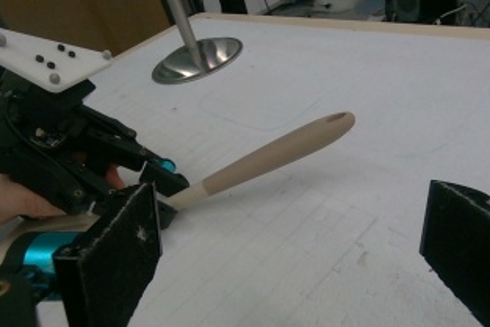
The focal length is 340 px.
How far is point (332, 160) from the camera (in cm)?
27.8
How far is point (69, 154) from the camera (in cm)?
26.1
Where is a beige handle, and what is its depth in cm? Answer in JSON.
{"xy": [318, 133], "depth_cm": 21.7}
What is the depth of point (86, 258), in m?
0.062
